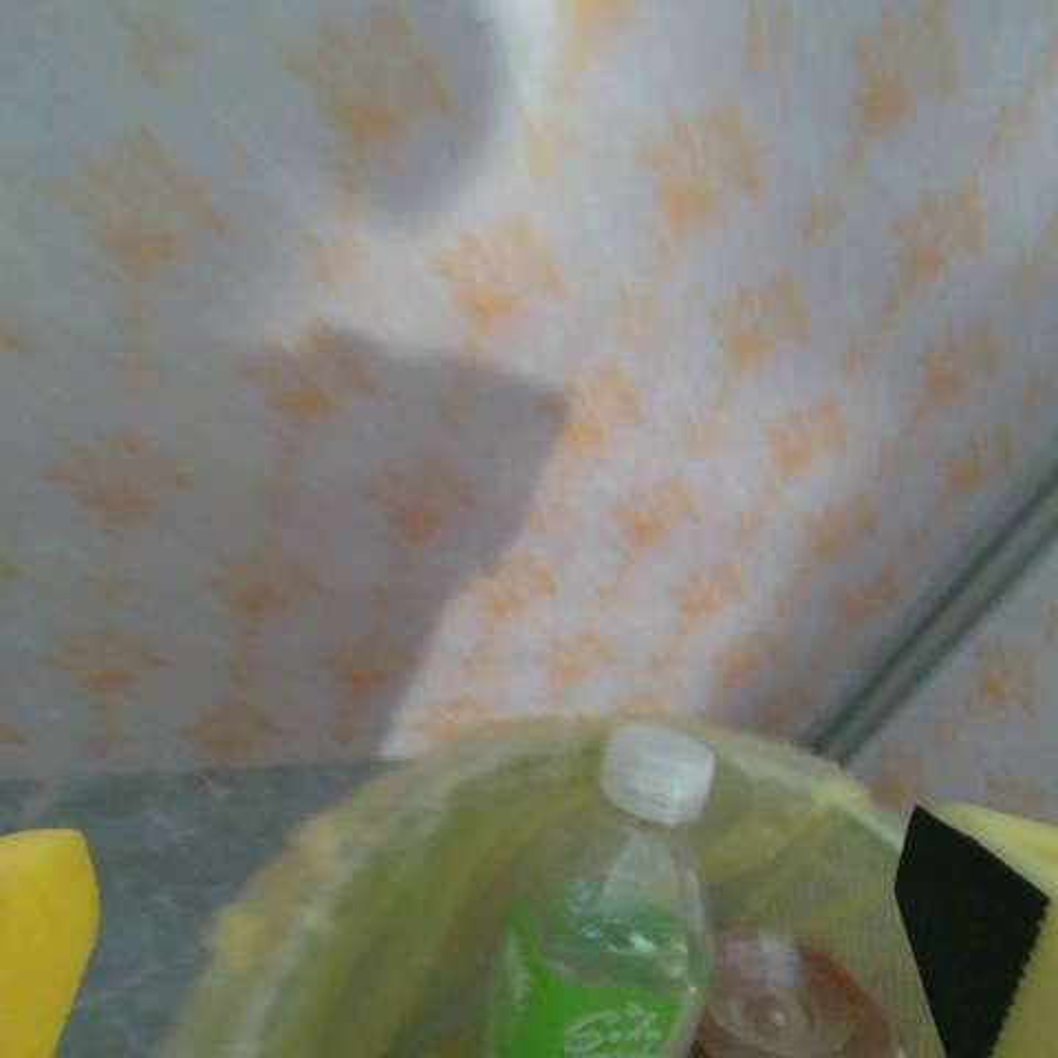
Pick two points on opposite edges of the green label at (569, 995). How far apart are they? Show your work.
Actual size ≈ 5.5 cm
Opposite edges: (494, 981), (683, 1018)
Size in the image = sqrt((683 - 494)^2 + (1018 - 981)^2) = 193 px
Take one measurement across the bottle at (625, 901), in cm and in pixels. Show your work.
Actual size ≈ 5.4 cm
Opposite edges: (532, 883), (705, 918)
Size in the image = sqrt((705 - 532)^2 + (918 - 883)^2) = 177 px
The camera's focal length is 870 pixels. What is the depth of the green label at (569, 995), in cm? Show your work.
Distance = focal length * actual size / size in the image = 870 * 5.5 / 193 = 24.8 cm
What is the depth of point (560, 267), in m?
0.376
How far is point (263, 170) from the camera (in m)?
0.316
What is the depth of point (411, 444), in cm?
41.8
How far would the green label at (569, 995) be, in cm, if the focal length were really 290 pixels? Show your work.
Distance = focal length * actual size / size in the image = 290 * 5.5 / 193 = 8.3 cm
